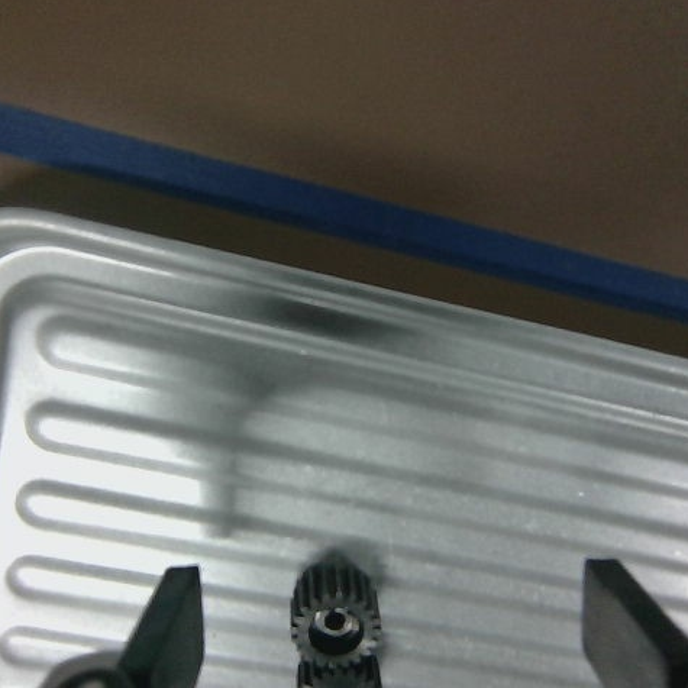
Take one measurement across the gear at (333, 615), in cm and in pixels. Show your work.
True span ≈ 2.1 cm
Endpoints: (291, 615), (378, 615)
Span in the image = 378 - 291 = 87 px
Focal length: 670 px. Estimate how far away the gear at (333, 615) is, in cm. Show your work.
Distance from the camera = focal length × true span / span in the image = 670 × 2.1 / 87 = 16.2 cm
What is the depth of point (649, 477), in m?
0.166
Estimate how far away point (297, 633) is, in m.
0.158
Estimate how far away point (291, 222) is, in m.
0.150
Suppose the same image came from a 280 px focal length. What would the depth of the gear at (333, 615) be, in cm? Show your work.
Distance from the camera = focal length × true span / span in the image = 280 × 2.1 / 87 = 6.8 cm
